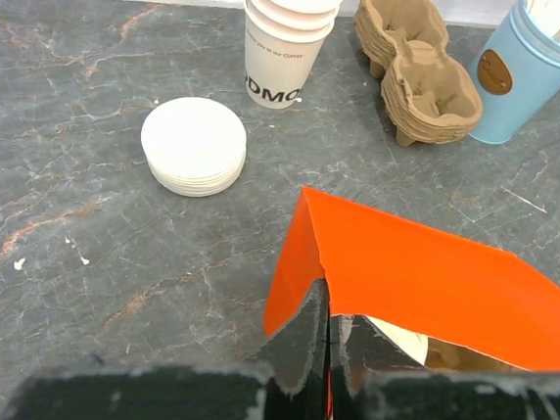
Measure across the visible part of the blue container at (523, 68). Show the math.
Actual size ≈ 15.0 cm
Edges: (475, 138), (549, 37)
Size in the image = √((549 - 475)² + (138 - 37)²) = 125 px
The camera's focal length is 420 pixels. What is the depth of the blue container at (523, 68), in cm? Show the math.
Distance = focal length · actual size / size in the image = 420 · 15.0 / 125 = 50.4 cm
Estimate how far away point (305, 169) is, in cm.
46.3
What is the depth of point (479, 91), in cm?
51.5
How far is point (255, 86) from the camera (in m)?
0.461
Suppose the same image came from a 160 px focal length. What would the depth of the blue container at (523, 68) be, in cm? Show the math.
Distance = focal length · actual size / size in the image = 160 · 15.0 / 125 = 19.2 cm
